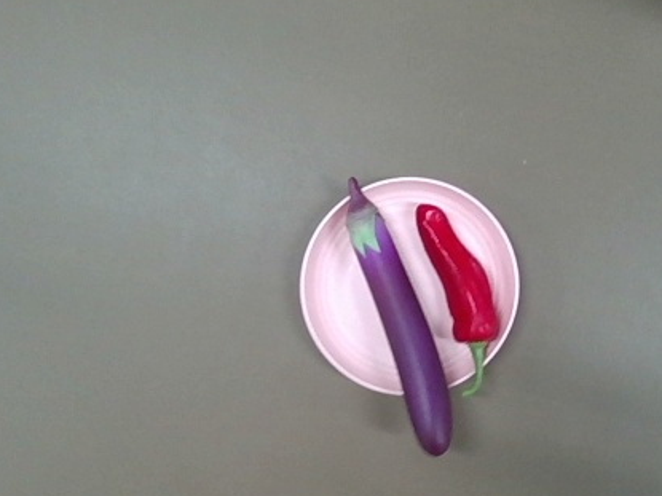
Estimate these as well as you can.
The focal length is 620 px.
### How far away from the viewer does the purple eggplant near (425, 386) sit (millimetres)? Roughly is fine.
~524mm

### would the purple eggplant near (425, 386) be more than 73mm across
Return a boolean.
false

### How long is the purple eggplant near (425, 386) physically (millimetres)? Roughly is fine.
~248mm

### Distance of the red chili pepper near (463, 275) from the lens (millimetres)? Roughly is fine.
~544mm

